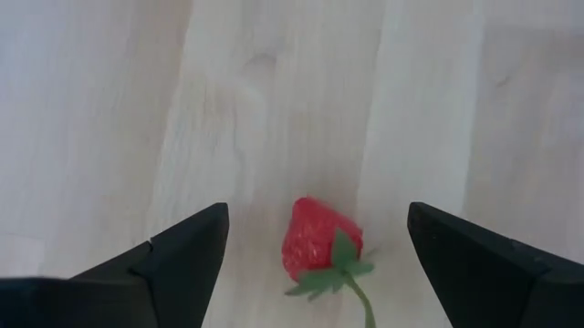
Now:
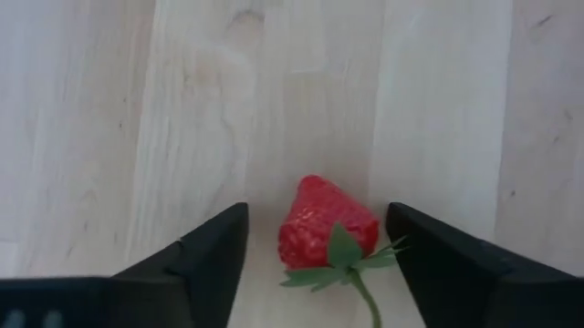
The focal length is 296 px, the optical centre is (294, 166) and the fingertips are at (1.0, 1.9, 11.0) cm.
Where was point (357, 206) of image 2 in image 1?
[342, 221]
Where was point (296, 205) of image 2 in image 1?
[294, 222]
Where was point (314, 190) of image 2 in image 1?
[309, 209]
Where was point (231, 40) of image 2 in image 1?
[247, 77]
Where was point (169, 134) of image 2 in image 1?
[188, 155]
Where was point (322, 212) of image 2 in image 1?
[318, 226]
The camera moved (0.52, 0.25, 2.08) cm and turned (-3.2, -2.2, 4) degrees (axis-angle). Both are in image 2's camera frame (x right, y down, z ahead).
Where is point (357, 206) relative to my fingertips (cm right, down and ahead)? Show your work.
In image 1: (342, 221)
Lens distortion: small
Without the rotation = (342, 221) rotated by (3.2, 2.2, -4) degrees = (356, 201)
Parallax in y = 201 - 206 = -5 px, too small to triangulate
Depth ≈ 9.6 cm
Right of the camera = (x - centre x) * depth / focal length = (357 - 294) * 9.6 / 296 = 2.0 cm
Down from the camera = (y - centre y) * depth / focal length = (206 - 166) * 9.6 / 296 = 1.3 cm
From the fingertips = (right, down, depth) - fingertips = (2.0, 1.3, 9.6) - (1.0, 1.9, 11.0) = (1.0, -0.6, -1.4) cm
Between the fingers? maybe
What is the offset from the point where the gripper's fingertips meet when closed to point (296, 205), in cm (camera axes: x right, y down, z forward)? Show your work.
In image 1: (294, 222)
Lens distortion: small
Without the rotation = (294, 222) rotated by (3.2, 2.2, -4) degrees = (309, 205)
Parallax in x = 309 - 296 = 13 px
Pixels from centre = 309 - 294 = 15 px
Depth = (focal length * move right - pixels from centre * move ahead) / parallax = (296 * 0.52 - 15 * 2.08) / 13 = (153.92 - 31.2) / 13 = 122.72 / 13 = 9.4 cm
Right of the camera = (x - centre x) * depth / focal length = (296 - 294) * 9.4 / 296 = 0.1 cm
Down from the camera = (y - centre y) * depth / focal length = (205 - 166) * 9.4 / 296 = 1.2 cm
From the fingertips = (right, down, depth) - fingertips = (0.1, 1.2, 9.4) - (1.0, 1.9, 11.0) = (-0.9, -0.7, -1.6) cm
Between the fingers? maybe
